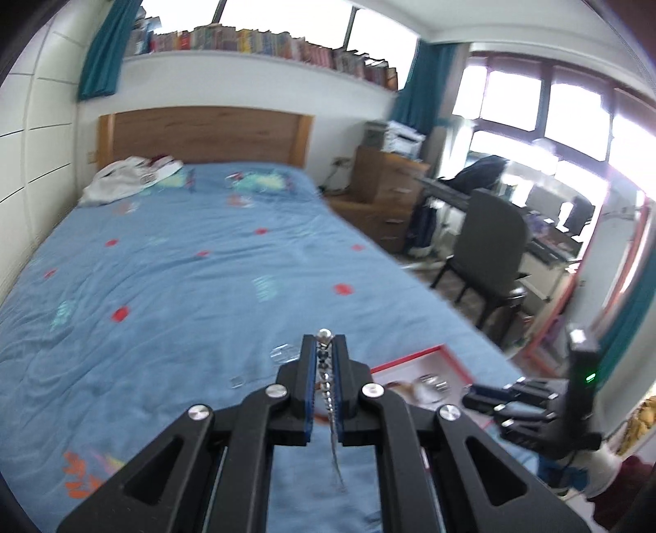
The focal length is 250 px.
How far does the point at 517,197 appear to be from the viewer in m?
1.400

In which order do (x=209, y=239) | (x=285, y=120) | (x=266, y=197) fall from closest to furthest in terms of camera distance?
(x=209, y=239), (x=266, y=197), (x=285, y=120)

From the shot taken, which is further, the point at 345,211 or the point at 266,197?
the point at 345,211

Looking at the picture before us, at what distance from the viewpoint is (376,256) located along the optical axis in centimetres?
90.9

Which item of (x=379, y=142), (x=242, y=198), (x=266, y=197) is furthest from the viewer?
(x=379, y=142)

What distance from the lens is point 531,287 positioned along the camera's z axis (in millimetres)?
1282

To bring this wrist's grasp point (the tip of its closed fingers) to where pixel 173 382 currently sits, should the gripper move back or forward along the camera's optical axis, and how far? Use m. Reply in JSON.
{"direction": "forward", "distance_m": 0.197}

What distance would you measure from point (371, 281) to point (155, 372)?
605 mm

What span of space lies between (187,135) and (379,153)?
4.554 ft

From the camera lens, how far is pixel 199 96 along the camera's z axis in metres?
1.198

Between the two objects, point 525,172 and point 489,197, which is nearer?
point 489,197

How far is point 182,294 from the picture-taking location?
50.4cm

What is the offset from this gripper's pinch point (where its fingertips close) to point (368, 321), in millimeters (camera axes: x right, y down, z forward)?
(102, 70, 439)

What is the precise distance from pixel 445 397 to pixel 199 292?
22.37 inches

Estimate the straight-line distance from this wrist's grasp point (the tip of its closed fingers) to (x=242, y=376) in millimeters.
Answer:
311

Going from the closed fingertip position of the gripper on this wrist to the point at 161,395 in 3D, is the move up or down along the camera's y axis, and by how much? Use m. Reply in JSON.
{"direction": "down", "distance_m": 0.152}

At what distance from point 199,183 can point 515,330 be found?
210.2 centimetres

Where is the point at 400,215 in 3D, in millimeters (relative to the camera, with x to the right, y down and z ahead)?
(631, -507, 1996)

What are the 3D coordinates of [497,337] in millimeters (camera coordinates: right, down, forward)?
(1134, 404, 1339)

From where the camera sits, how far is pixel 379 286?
71.7 centimetres

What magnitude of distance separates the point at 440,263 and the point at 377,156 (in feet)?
3.539

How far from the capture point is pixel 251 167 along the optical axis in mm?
1359

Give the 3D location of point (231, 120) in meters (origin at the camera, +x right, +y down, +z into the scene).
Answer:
(-0.632, -1.050, 1.375)

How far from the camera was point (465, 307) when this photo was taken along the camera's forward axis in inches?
64.07

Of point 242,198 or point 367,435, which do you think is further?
point 242,198

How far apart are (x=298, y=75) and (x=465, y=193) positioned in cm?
144.1

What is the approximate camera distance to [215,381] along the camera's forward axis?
1.164ft
